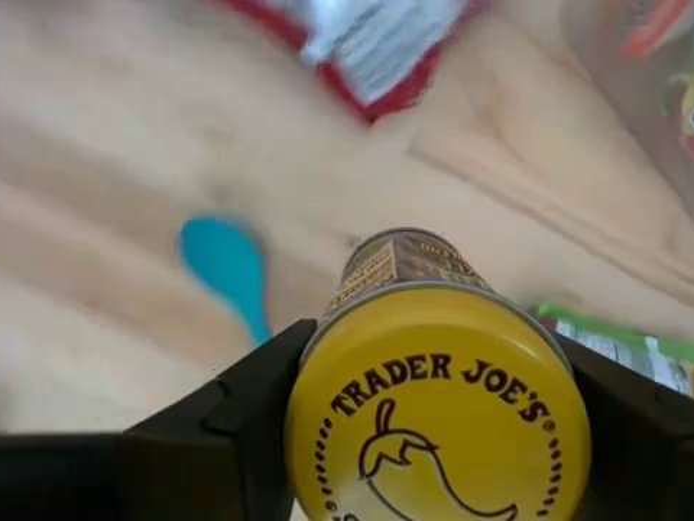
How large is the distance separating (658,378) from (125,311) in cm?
28.2

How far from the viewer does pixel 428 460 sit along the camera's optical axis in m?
0.069

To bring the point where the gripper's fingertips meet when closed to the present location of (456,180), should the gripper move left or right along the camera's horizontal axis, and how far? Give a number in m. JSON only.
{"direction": "right", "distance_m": 0.039}

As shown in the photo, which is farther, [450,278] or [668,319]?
[668,319]

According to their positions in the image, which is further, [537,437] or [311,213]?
[311,213]

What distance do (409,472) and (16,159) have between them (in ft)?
0.861

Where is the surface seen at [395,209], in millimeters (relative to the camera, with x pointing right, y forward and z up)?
(26, 245, 27)

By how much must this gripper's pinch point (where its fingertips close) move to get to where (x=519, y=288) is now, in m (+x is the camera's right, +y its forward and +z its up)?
(0.077, 0.144, 0.004)

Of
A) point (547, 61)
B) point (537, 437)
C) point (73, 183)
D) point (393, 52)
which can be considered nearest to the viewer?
point (537, 437)

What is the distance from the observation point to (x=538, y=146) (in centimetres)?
23.5

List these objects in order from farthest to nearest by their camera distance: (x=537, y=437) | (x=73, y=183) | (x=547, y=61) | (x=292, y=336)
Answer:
(x=73, y=183) > (x=547, y=61) > (x=292, y=336) > (x=537, y=437)

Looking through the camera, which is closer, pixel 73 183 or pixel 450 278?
pixel 450 278

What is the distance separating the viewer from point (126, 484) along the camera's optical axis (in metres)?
0.038

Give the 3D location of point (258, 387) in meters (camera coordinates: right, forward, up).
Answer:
(-0.013, 0.073, -0.019)

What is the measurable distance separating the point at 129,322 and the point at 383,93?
183 mm

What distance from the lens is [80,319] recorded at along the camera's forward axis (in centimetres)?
26.5

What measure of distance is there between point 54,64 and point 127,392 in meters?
0.175

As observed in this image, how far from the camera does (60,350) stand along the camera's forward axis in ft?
0.885

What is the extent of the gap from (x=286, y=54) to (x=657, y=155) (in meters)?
0.194

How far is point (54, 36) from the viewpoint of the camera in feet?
0.763

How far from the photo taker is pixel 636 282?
0.816 ft

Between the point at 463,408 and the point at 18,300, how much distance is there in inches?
10.88

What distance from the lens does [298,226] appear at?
249 mm

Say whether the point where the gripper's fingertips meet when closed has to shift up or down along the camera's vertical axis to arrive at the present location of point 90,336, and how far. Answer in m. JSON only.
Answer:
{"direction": "down", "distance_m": 0.023}

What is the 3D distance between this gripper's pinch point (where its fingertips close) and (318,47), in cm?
12.8

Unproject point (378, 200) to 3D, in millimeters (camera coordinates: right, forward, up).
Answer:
(17, 244, 31)

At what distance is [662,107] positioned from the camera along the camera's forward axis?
0.707 feet
